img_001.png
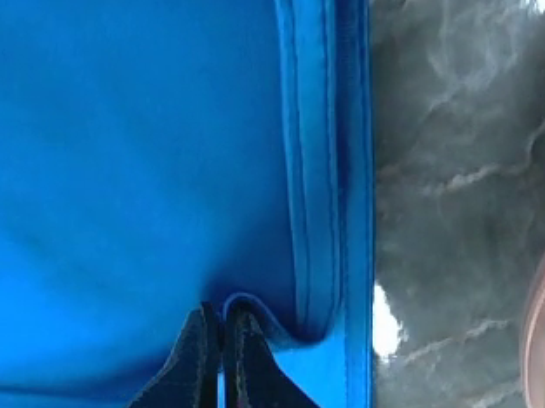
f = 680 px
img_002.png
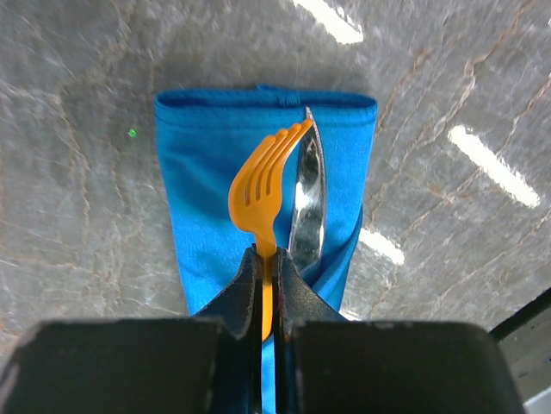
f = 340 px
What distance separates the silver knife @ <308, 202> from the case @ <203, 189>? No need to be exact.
It's about 2 inches.

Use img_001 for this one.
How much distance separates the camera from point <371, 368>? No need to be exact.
That's 6 inches.

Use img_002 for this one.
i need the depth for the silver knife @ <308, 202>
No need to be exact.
Somewhere near 6 inches.

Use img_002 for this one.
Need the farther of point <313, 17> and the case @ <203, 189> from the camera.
the case @ <203, 189>

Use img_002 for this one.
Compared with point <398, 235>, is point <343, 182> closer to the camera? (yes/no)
yes

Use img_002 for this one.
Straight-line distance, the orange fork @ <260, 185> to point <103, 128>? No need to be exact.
I'd say 3 inches.

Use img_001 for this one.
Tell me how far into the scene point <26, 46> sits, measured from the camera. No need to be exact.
5 inches, roughly.

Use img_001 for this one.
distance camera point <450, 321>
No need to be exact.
Roughly 6 inches.

